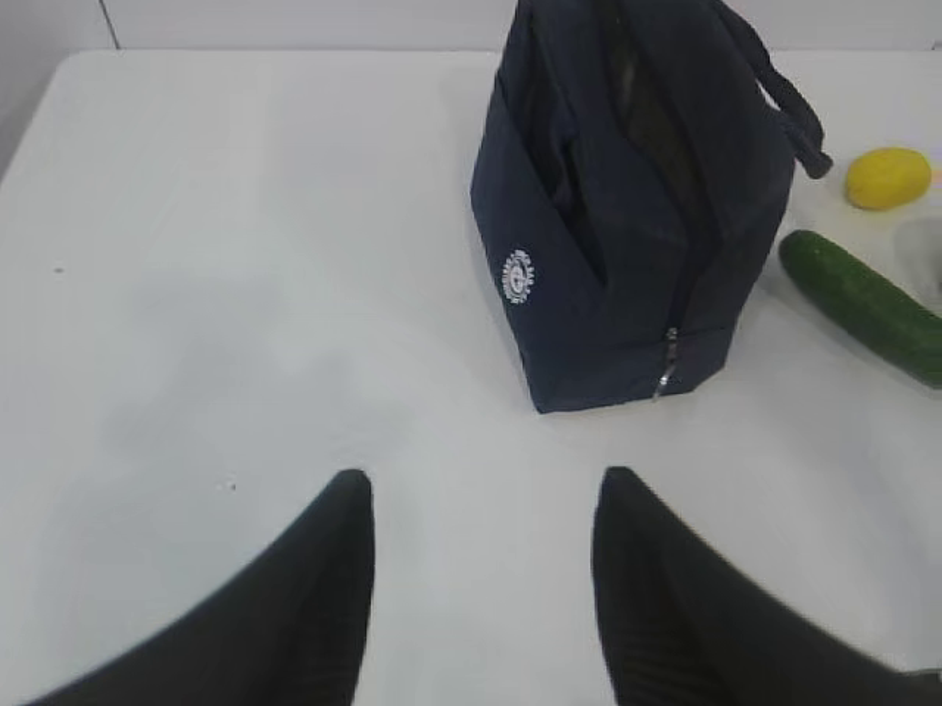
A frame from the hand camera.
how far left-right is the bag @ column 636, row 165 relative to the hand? 72 mm to the right
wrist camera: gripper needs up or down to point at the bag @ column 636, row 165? up
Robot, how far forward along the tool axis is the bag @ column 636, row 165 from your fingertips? approximately 236 mm
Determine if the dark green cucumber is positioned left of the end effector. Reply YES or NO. NO
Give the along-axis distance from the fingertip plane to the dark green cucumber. approximately 334 mm
